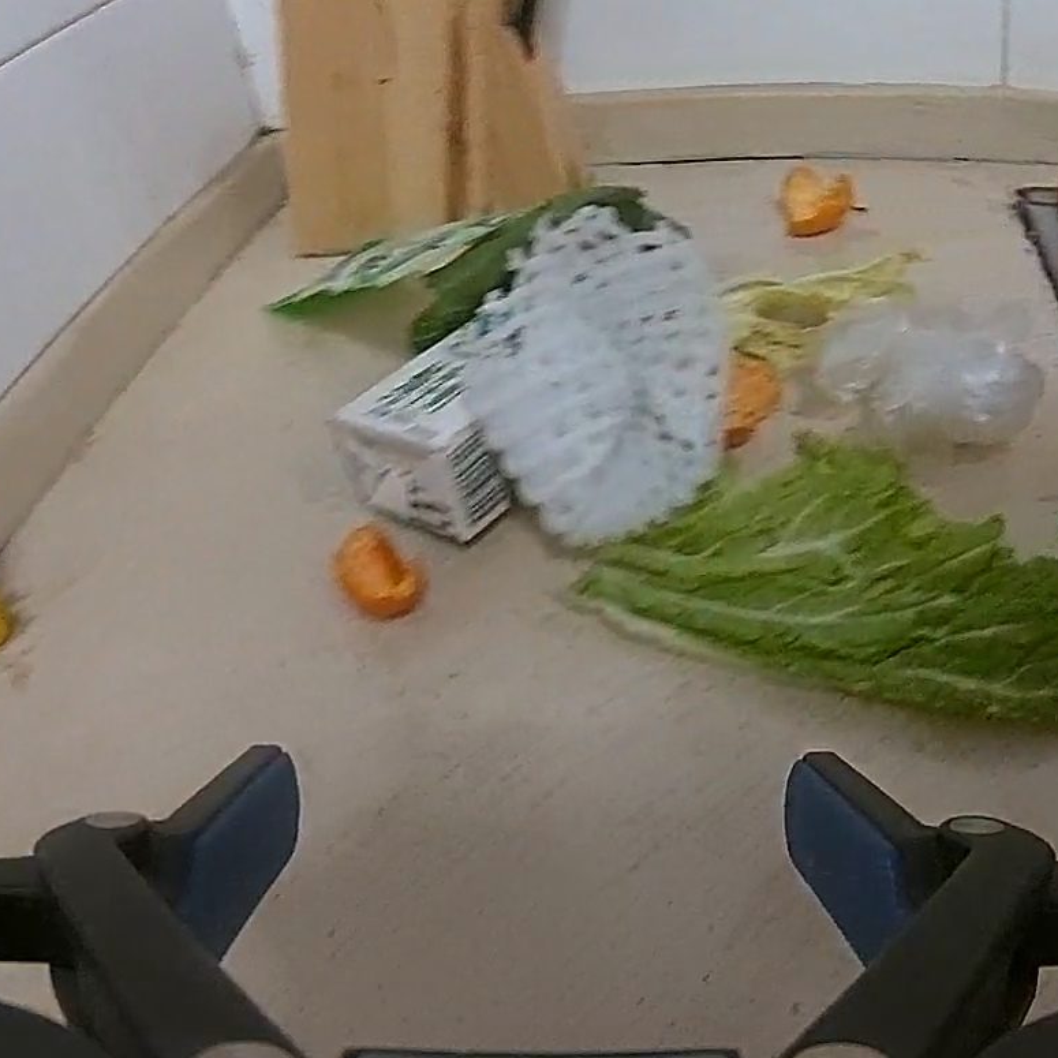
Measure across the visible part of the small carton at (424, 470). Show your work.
True span ~ 5.8 cm
Edges: (392, 374), (446, 536)
Span in pixels = sqrt((446 - 392)**2 + (536 - 374)**2) = 171 px
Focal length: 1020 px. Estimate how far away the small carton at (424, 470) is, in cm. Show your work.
Depth = focal length * true span / span in pixels = 1020 * 5.8 / 171 = 34.6 cm
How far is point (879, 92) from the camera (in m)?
0.49
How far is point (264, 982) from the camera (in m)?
0.23
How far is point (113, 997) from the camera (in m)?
0.07
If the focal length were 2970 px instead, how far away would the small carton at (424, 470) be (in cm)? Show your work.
Depth = focal length * true span / span in pixels = 2970 * 5.8 / 171 = 100.7 cm
